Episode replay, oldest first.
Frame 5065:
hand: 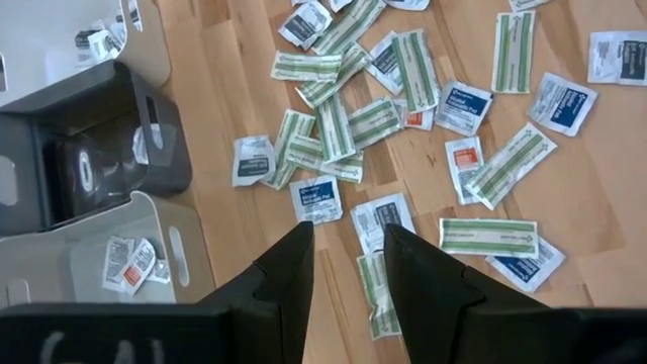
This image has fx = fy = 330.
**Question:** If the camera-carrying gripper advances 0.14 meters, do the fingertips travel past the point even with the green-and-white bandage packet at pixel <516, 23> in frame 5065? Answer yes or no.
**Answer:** No

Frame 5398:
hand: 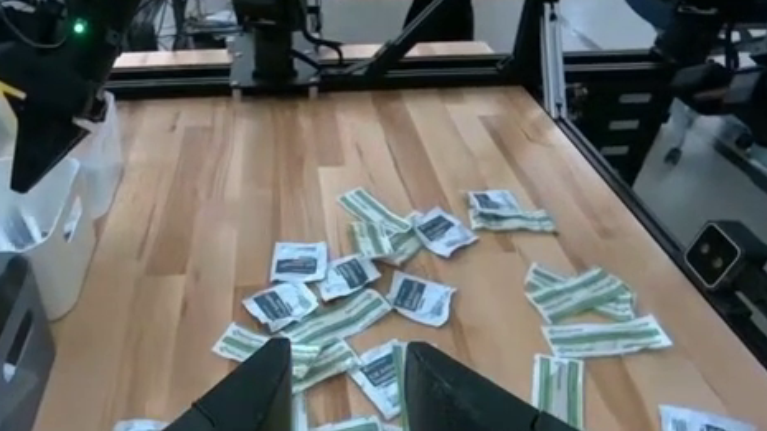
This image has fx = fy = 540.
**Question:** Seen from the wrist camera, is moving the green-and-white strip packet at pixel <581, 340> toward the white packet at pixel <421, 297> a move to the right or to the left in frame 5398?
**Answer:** Left

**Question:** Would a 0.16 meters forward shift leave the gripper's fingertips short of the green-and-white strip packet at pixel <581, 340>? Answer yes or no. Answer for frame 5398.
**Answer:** Yes

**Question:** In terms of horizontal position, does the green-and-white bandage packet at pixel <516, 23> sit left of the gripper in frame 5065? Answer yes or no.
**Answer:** No

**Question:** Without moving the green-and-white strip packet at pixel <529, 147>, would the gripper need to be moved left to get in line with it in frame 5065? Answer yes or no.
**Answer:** No

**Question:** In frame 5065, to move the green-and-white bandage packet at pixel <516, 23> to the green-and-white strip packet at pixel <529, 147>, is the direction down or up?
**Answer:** Down

